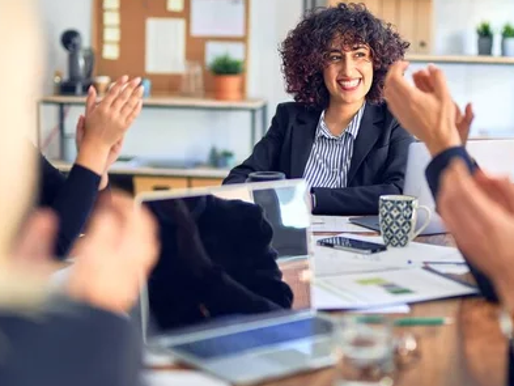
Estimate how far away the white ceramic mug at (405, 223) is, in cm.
211.5
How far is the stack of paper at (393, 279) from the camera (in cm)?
180.6
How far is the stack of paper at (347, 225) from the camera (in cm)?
239.5
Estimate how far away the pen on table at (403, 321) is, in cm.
154.6
